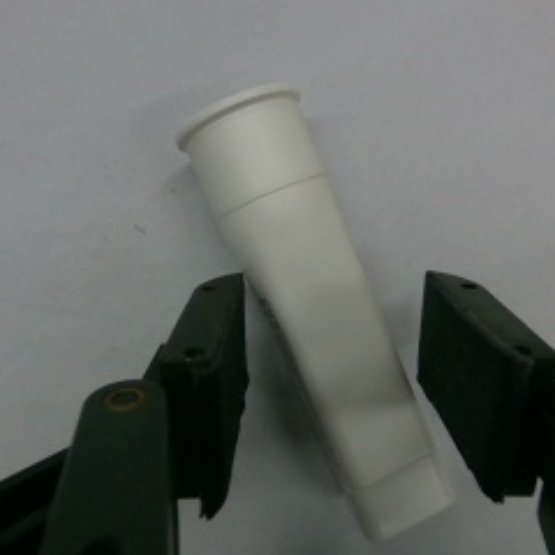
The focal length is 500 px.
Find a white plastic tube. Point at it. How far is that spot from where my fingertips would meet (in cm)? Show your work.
Where the fingertips would meet: at (336, 311), depth ≈ 11.4 cm
White plastic tube: at (243, 139), depth ≈ 10.2 cm
Ahead = object depth - fingertip depth = 10.2 - 11.4 = -1.2 cm
Right of the fingertips ≈ -2.0 cm
Down from the fingertips ≈ -3.5 cm
Distance = √(ahead² + right² + down²) = √((-1.2)² + (-2.0)² + (-3.5)²) = 4.2 cm
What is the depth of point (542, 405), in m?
0.069
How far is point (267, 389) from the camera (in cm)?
12.2
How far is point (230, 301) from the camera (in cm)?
8.7
